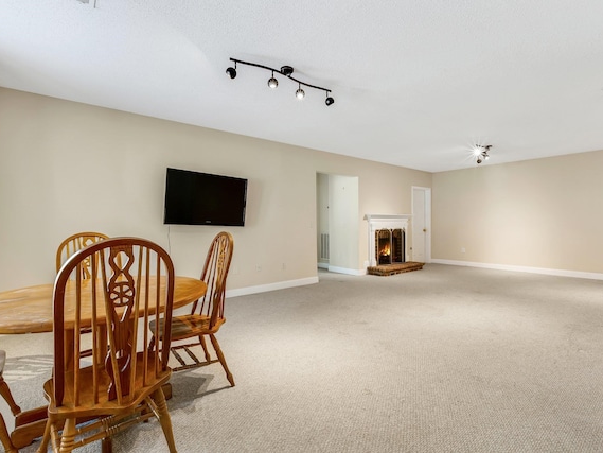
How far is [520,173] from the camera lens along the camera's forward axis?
6515 mm

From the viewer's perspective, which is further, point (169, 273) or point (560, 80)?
point (560, 80)

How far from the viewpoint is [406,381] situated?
2.10 meters

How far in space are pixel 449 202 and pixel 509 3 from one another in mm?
6472

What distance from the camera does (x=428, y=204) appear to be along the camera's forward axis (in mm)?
8132

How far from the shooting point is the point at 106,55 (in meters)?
2.52

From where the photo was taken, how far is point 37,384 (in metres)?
2.16

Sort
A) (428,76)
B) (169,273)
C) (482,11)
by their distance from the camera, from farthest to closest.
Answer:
(428,76) > (482,11) > (169,273)

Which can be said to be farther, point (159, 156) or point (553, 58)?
point (159, 156)

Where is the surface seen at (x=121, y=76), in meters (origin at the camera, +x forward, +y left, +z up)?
(2.88, 1.60, 1.33)

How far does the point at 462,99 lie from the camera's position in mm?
3273

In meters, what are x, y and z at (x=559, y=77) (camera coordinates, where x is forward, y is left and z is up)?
(2.75, -2.32, 1.33)

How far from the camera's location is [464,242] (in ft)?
24.5

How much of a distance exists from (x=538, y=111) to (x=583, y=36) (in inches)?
67.0

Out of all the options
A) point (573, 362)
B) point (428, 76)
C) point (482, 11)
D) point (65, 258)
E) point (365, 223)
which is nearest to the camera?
point (482, 11)

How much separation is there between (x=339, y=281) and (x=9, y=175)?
4593mm

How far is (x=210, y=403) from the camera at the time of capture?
1894mm

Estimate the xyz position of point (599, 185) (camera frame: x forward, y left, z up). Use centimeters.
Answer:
(554, -541, 75)

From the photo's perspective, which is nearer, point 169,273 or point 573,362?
point 169,273

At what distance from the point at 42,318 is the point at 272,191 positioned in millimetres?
3882

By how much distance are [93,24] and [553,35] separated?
10.2ft

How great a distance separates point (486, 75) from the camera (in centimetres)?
273

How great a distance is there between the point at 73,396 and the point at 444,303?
12.9ft
